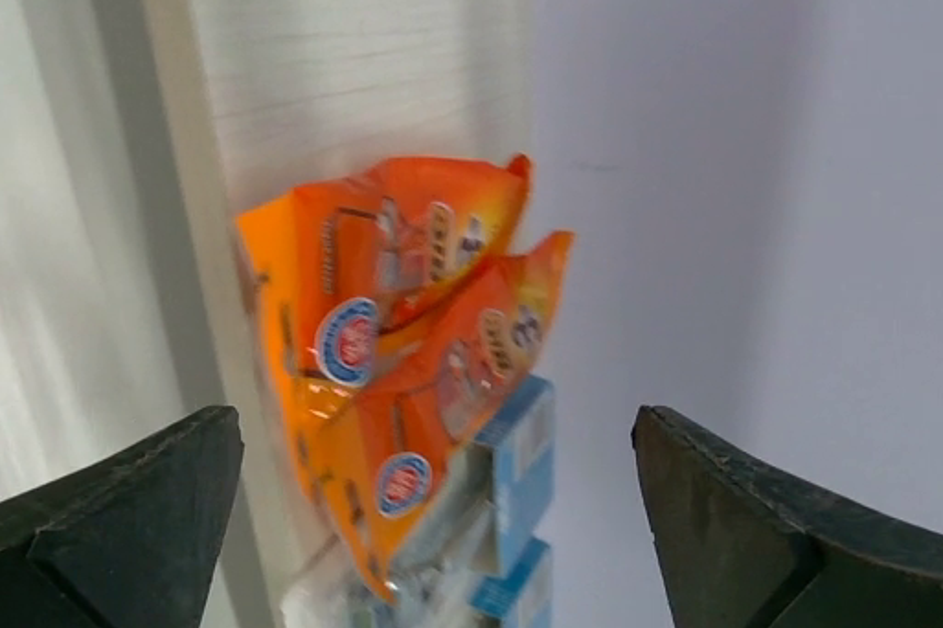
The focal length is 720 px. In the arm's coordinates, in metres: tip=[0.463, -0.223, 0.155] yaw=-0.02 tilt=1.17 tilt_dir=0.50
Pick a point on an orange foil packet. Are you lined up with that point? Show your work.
Orange foil packet: pixel (352, 259)
Spot straight below the gripper: (24, 321)
Gap right in the image ≈ 0.041 m
Gap up in the image ≈ 0.018 m
Image right, in the arm's axes = (cos(yaw), sin(yaw)) = (cos(-0.02), sin(-0.02)) = (1.000, -0.020)
Image up, in the arm's axes = (-sin(yaw), cos(yaw)) = (0.020, 1.000)
Move = gap right × image right + gap up × image up = 0.041 × (1.000, -0.020) + 0.018 × (0.020, 1.000) = (0.041, 0.017) m
New position = tip + move = (0.463, -0.223) + (0.041, 0.017) = (0.504, -0.206) m
Distance to move = √(0.041² + 0.017²) = 0.044 m
Lined up (within 0.02 m)? 0.044 ≥ 0.02, so no
